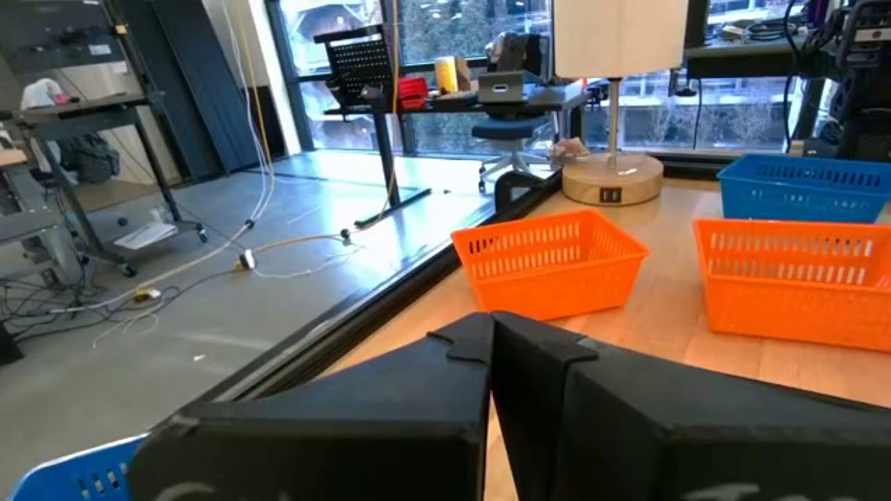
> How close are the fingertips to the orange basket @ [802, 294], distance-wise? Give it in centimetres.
34.1
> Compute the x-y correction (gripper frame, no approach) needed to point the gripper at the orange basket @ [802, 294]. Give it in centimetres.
right 25.4 / down 8.7
